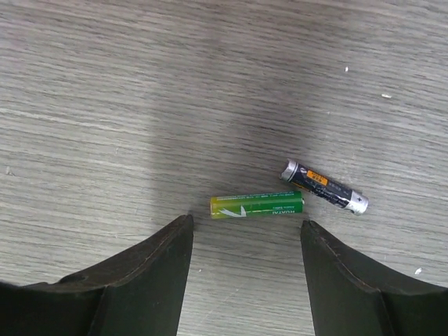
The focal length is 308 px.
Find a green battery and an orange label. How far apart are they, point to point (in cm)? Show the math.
Green battery: at (257, 206), depth ≈ 13.9 cm
Orange label: at (316, 176), depth ≈ 13.7 cm
Gap in the image plane ≈ 2.9 cm
Depth gap = 13.9 − 13.7 = 0.2 cm
Distance = √(gap in the image plane² + depth gap²) = √(2.9² + 0.2²) = 2.9 cm
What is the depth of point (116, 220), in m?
0.151
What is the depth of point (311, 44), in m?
0.131
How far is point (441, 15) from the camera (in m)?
0.128
